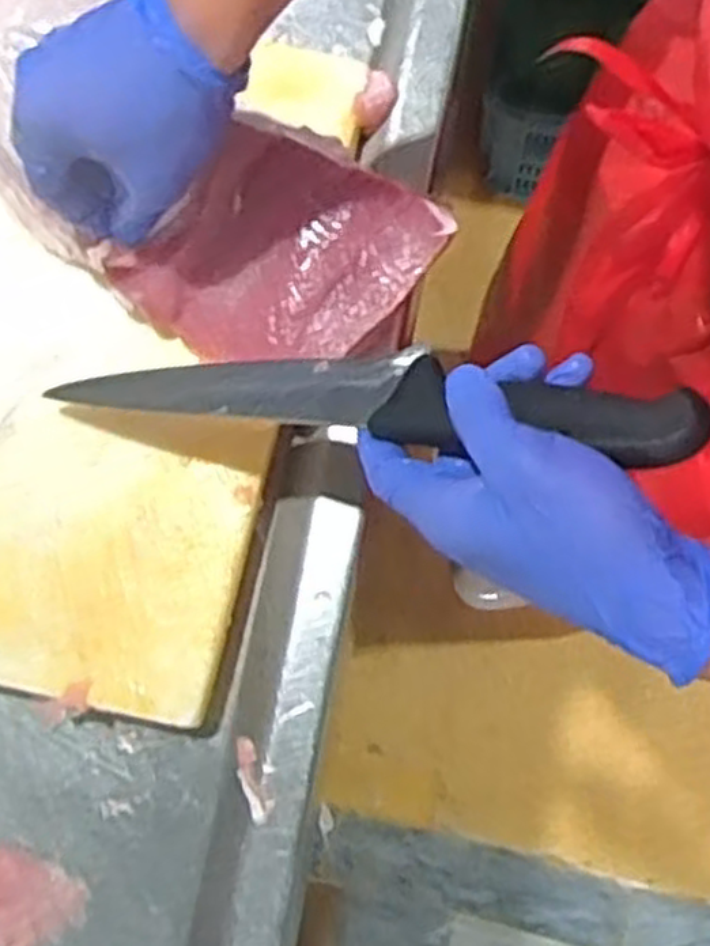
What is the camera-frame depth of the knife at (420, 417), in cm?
44.5
